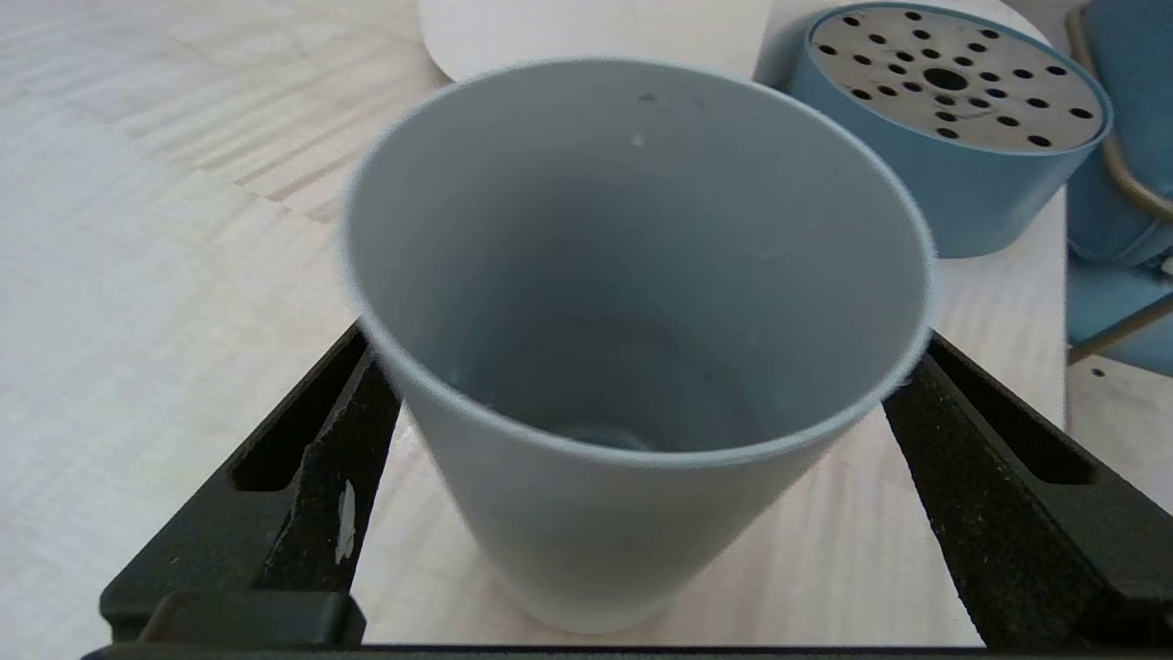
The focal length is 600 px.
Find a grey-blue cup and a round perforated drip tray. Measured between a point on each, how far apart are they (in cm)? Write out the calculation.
Grey-blue cup: pixel (637, 248), depth ≈ 13.1 cm
Round perforated drip tray: pixel (947, 74), depth ≈ 25.7 cm
Gap in the image plane ≈ 17.6 cm
Depth gap = 25.7 − 13.1 = 12.6 cm
Straight-line distance = √(gap in the image plane² + depth gap²) = √(17.6² + 12.6²) = 21.6 cm
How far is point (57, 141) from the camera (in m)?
0.264
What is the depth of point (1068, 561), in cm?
7.0
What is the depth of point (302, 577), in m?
0.075
